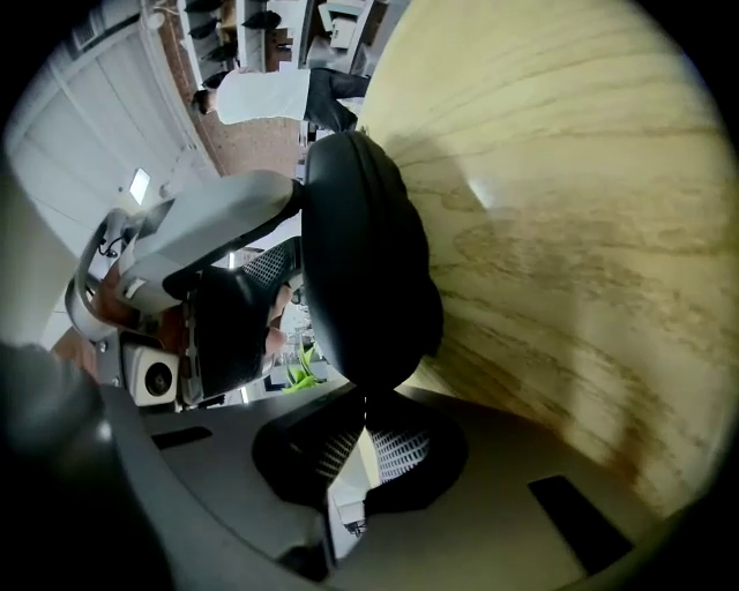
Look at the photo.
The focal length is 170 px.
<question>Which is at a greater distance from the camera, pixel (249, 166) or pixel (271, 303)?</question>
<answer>pixel (249, 166)</answer>
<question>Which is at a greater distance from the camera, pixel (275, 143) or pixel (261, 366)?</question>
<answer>pixel (275, 143)</answer>
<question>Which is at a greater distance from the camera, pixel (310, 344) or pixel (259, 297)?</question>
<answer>pixel (310, 344)</answer>
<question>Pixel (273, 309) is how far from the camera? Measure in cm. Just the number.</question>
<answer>11.0</answer>
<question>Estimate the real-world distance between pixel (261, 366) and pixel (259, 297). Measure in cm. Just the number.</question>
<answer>4.8</answer>
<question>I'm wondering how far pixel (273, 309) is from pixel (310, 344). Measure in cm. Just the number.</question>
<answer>284.1</answer>
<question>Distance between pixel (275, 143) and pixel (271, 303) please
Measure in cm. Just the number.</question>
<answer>347.2</answer>
